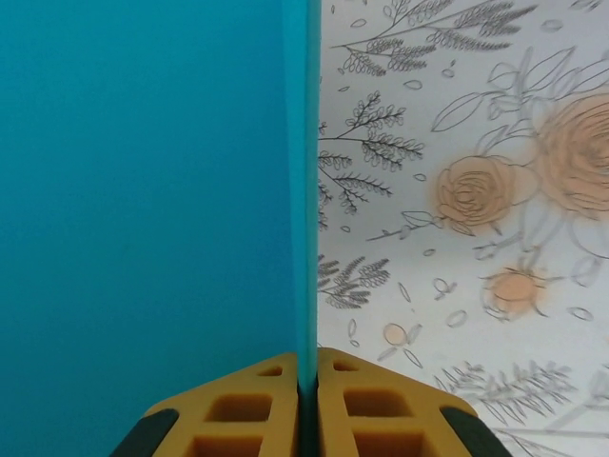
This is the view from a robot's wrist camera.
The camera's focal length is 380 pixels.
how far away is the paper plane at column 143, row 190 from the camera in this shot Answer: ~116 mm.
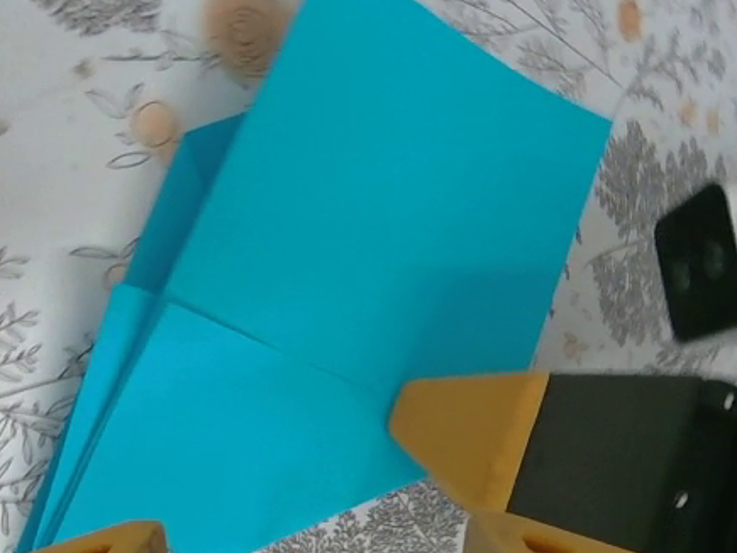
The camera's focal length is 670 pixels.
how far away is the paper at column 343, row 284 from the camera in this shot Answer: ~175 mm.
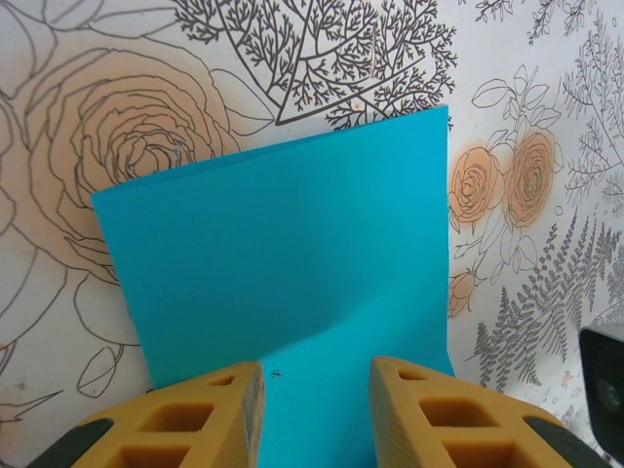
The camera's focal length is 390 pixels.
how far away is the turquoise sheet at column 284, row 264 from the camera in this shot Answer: ~90 mm.
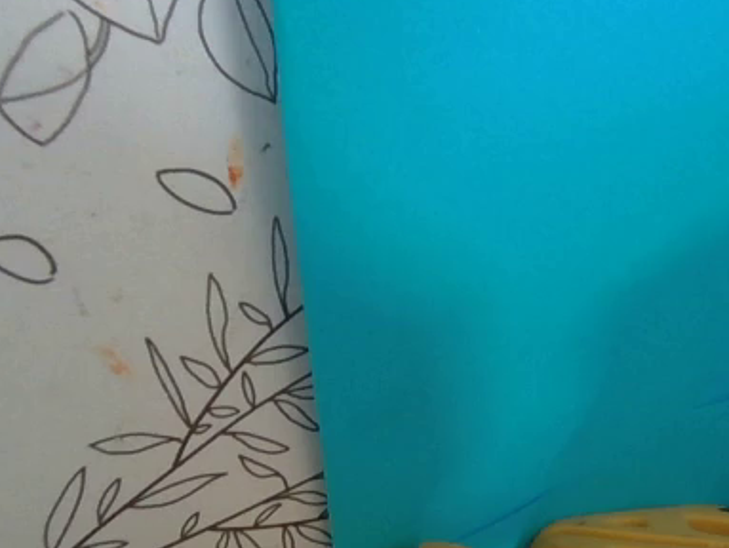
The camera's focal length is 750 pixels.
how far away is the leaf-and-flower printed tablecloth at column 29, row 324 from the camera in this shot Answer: ~64 mm.
